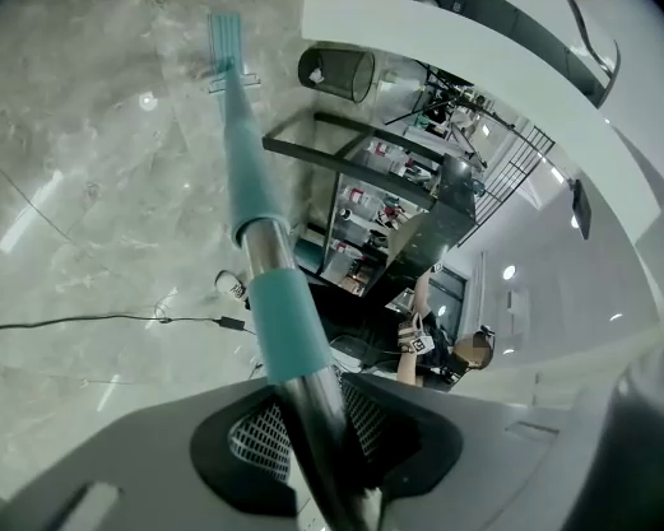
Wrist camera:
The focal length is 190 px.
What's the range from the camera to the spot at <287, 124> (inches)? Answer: 31 inches.
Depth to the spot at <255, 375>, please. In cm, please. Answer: It's 251 centimetres away.
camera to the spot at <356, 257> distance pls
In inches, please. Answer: Somewhere near 49 inches.
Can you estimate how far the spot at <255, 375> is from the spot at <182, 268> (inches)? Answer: 101 inches
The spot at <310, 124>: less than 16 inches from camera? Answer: no
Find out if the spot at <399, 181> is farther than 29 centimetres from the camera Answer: yes
